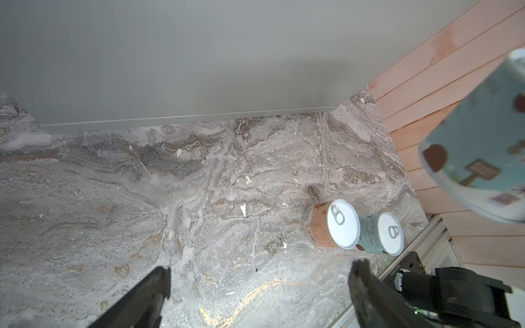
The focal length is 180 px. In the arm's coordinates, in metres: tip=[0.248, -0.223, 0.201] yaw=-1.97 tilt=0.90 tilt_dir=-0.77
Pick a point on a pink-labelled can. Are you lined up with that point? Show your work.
Pink-labelled can: pixel (330, 220)
Where the gripper would land if it went straight down: (198, 255)
Gap right in the image ≈ 0.192 m
Gap up in the image ≈ 0.045 m
Image right, in the arm's axes = (cos(yaw), sin(yaw)) = (cos(-1.97), sin(-1.97)) = (-0.389, -0.921)
Image up, in the arm's axes = (-sin(yaw), cos(yaw)) = (0.921, -0.389)
Move = gap right × image right + gap up × image up = 0.192 × (-0.389, -0.921) + 0.045 × (0.921, -0.389) = (-0.033, -0.194) m
New position = tip + move = (0.248, -0.223) + (-0.033, -0.194) = (0.215, -0.417) m
Length of the move = √((-0.033)² + (-0.194)²) = 0.197 m
Lined up (within 0.02 m)? 0.197 ≥ 0.02, so no
